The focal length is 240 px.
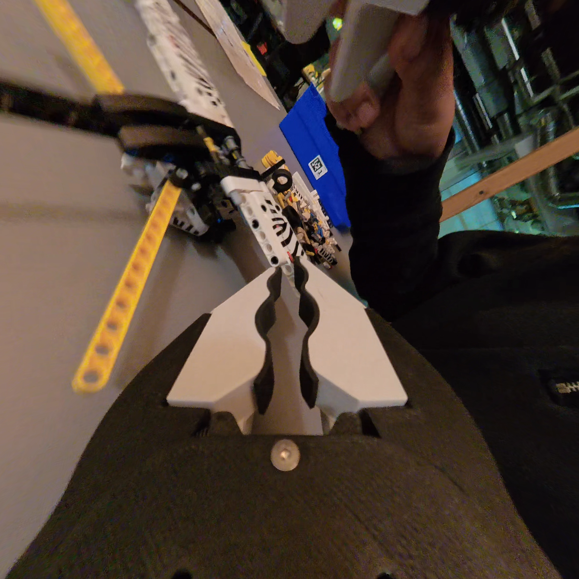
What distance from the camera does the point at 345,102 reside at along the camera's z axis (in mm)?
165

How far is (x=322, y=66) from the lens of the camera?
12.883 feet

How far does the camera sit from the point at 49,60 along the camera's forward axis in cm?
14.6

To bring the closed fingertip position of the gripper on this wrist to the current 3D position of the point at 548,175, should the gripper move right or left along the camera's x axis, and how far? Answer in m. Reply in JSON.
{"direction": "right", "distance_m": 3.194}

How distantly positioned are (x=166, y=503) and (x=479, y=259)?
0.381m

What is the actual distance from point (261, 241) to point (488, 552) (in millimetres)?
130

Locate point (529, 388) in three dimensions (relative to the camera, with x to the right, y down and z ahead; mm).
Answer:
(185, 76, 187)

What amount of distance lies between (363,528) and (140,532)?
1.47 inches

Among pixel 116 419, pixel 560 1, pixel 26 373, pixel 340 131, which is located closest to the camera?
pixel 116 419

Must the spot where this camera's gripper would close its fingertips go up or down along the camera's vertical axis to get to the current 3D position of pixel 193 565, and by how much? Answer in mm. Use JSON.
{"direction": "down", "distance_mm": 57}

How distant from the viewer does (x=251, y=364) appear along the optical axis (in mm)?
74

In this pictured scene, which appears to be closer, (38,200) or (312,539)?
(312,539)

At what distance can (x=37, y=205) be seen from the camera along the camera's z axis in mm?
109

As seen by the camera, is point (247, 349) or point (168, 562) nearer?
point (168, 562)

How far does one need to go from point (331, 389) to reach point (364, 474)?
22 mm

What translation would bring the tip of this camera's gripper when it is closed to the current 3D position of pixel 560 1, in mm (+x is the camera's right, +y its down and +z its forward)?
(2918, -3082, 2461)

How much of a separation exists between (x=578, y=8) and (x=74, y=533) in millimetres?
4852

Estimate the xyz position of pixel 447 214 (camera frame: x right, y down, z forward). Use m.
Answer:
(1.703, -0.805, 2.610)

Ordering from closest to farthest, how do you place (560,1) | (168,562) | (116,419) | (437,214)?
(168,562), (116,419), (437,214), (560,1)

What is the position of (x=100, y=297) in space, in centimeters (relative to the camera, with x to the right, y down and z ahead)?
(-8.8, 0.4, 11.3)

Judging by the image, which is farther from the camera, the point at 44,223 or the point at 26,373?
the point at 44,223

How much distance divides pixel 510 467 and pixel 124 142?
28.8cm

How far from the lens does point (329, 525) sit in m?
0.041

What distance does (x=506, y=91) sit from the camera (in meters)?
3.813

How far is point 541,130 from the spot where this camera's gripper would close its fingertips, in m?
4.510

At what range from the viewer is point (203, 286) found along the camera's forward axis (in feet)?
0.551

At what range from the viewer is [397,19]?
0.109 m
